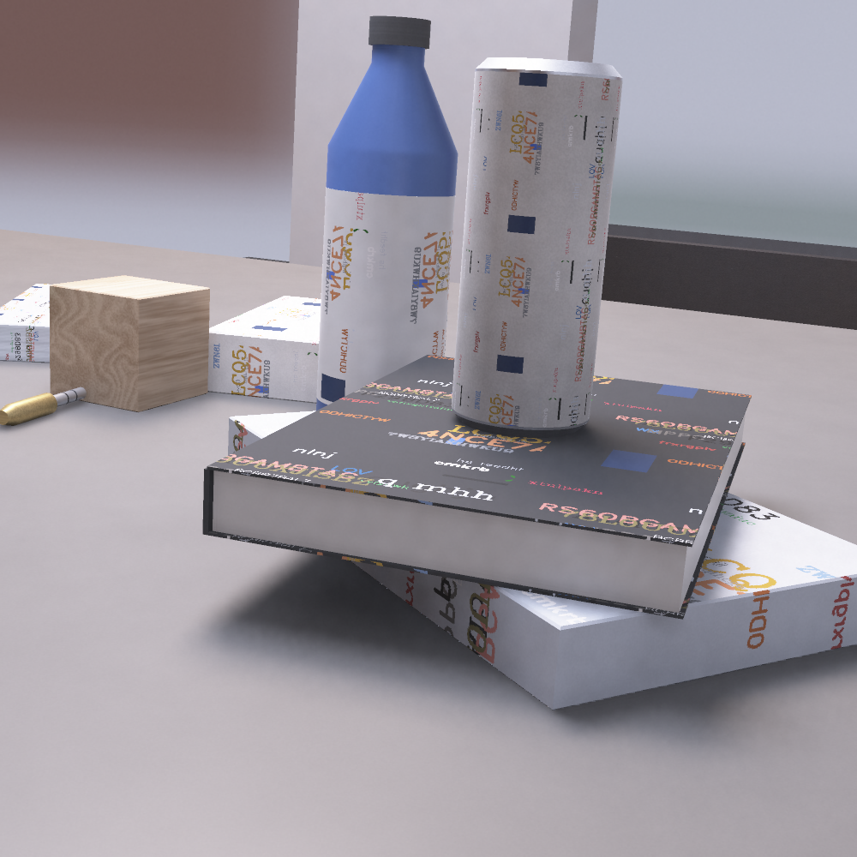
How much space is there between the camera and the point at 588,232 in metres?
0.45

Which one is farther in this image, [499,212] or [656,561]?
[499,212]

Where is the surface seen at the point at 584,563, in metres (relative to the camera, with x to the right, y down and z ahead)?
(0.046, 0.040, 0.375)

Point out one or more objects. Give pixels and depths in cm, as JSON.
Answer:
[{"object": "can", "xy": [534, 244], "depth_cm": 44.7}, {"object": "plug", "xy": [38, 406], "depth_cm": 63.5}]

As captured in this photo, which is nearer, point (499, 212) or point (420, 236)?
point (499, 212)

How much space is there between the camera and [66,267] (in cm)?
118.1

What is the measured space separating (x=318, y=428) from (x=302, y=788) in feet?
0.57

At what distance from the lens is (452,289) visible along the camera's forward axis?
121.0cm

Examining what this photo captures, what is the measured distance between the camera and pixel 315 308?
0.82 metres

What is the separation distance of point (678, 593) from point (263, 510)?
13.2cm

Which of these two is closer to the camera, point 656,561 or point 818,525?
point 656,561

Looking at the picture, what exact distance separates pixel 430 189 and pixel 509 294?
0.18 m

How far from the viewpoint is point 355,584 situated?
44.9cm

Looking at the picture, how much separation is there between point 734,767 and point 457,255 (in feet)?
5.24

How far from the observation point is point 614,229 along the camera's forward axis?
287.7cm

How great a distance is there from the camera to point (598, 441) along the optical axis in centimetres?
47.0

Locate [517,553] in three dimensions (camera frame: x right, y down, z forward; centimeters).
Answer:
(2.7, 3.7, 38.1)

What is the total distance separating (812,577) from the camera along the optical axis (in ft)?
1.34
